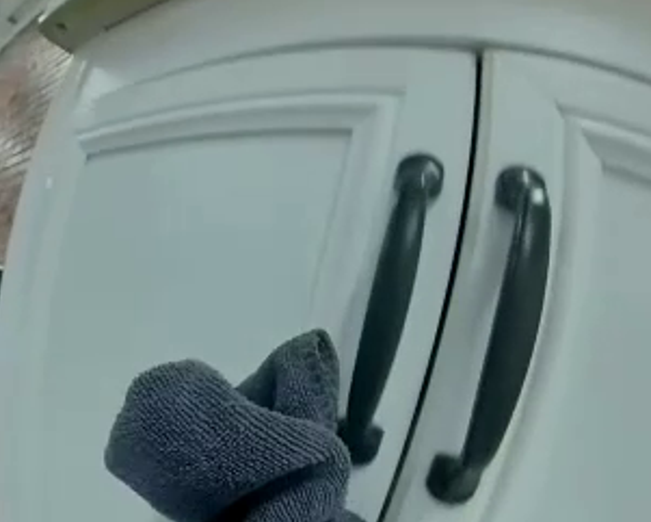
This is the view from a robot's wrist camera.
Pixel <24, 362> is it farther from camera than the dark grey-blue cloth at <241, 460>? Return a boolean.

true

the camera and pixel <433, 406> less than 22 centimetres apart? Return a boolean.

true

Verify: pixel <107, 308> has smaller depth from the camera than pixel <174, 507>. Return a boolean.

false

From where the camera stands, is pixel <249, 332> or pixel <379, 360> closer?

pixel <379, 360>

